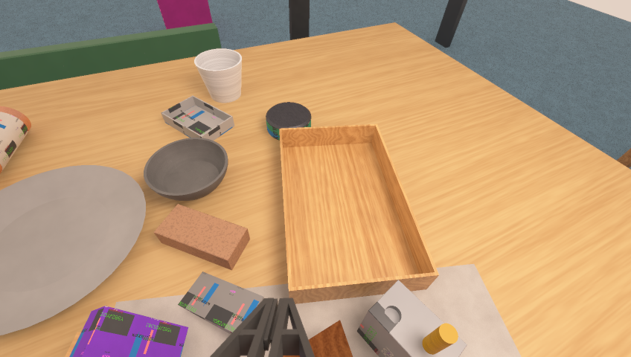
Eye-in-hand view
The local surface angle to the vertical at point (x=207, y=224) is 90°.
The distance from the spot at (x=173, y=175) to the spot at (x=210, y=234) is 152 millimeters.
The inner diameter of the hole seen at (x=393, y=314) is 16 millimeters.
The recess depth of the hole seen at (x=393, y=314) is 7 millimeters.
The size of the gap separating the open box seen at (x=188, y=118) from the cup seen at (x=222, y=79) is 30 millimeters.
